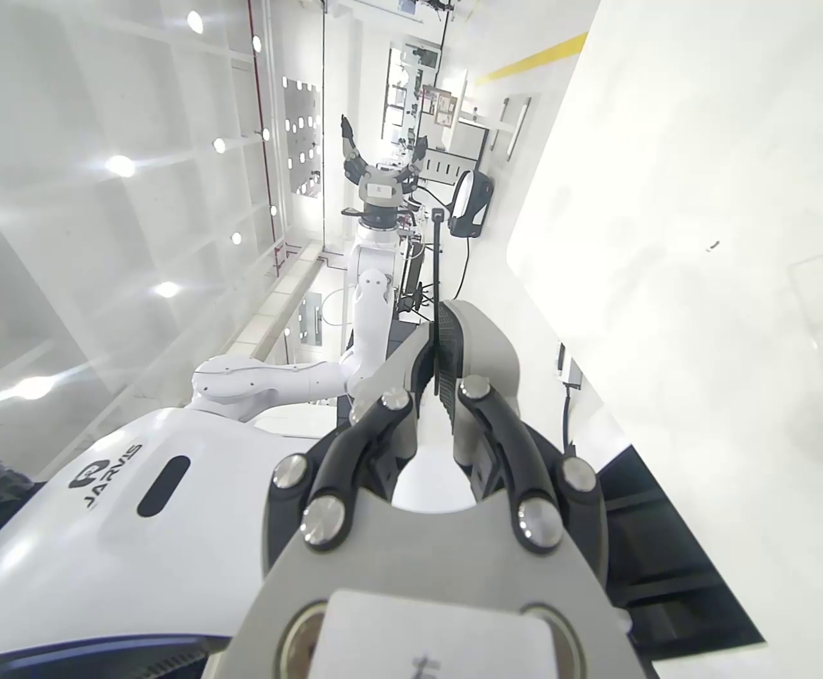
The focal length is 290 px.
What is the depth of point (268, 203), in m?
6.732
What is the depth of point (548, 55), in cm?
214.6
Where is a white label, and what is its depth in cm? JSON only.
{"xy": [437, 637], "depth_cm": 4.4}
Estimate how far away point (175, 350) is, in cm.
495.5
